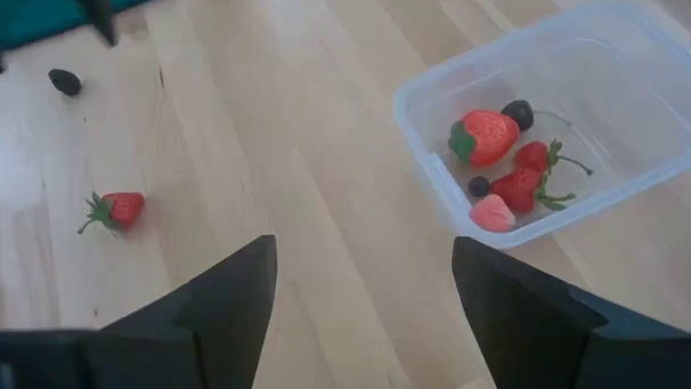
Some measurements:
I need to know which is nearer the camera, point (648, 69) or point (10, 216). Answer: point (648, 69)
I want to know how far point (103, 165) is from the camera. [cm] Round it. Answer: 35
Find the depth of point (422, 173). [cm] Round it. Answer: 31
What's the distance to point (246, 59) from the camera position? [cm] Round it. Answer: 38
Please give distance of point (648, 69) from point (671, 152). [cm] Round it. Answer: 6
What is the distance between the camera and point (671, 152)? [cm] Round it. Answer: 26
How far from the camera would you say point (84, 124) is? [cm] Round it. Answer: 37
